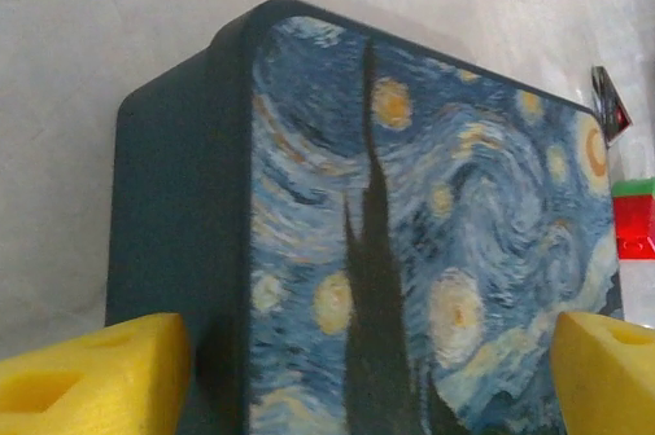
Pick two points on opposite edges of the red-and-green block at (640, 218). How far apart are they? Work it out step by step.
Real size ≈ 6.1 cm
Edge pixels: (640, 180), (640, 259)
Apparent size = 259 − 180 = 79 px
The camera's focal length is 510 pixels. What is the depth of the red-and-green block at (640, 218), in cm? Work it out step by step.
Depth = focal length × real size / apparent size = 510 × 6.1 / 79 = 39.4 cm
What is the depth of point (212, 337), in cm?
9.2
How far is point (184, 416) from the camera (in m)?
0.097
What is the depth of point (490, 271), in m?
0.136
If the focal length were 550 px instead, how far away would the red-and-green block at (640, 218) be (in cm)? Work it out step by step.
Depth = focal length × real size / apparent size = 550 × 6.1 / 79 = 42.5 cm
